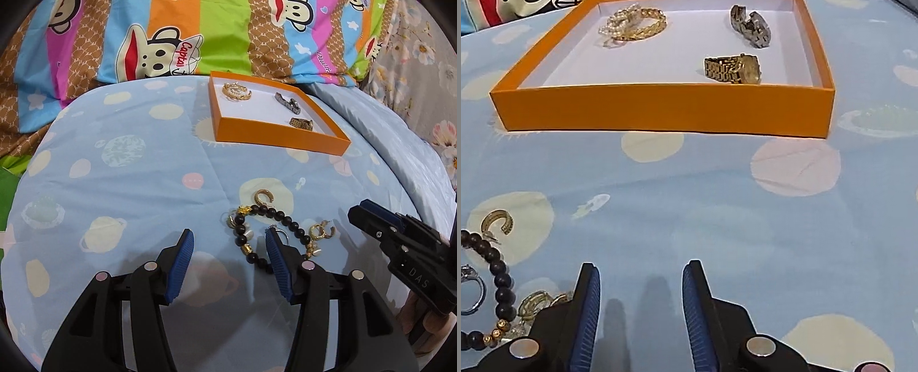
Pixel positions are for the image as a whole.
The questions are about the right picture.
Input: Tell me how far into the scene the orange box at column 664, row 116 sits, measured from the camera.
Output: 210 millimetres
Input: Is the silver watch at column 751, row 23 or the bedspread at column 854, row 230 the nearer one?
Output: the bedspread
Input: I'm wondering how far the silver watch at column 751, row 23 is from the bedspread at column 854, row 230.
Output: 207 millimetres
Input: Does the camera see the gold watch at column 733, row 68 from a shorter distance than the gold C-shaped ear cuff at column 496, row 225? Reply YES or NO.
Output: NO
